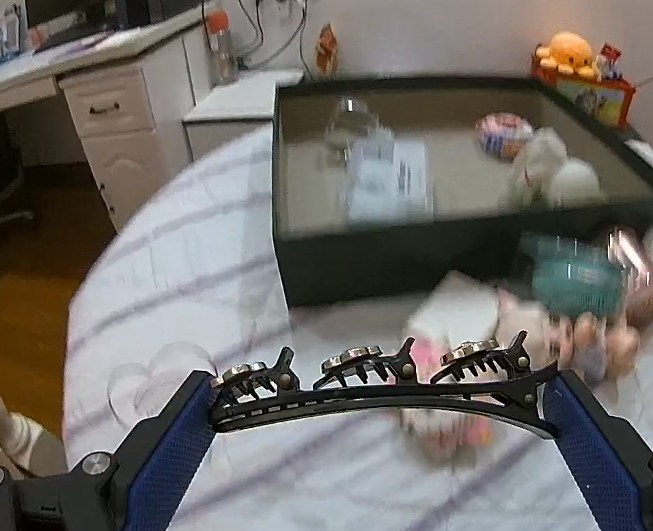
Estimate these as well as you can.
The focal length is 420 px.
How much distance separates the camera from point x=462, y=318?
8 inches

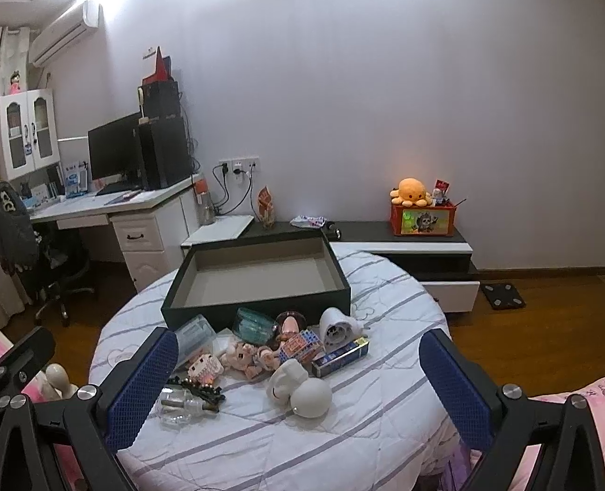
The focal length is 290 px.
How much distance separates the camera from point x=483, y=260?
62 inches

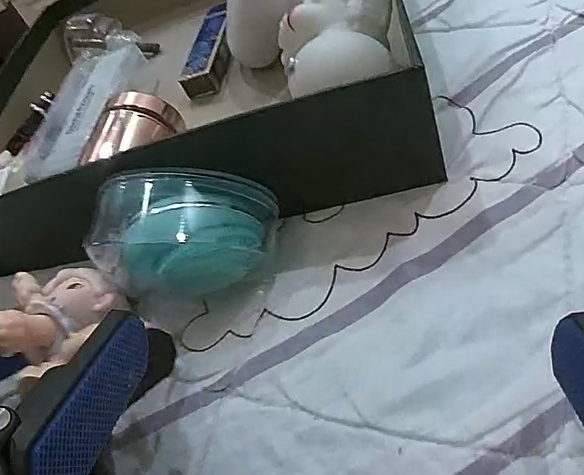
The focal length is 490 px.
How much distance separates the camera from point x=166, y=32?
13 inches

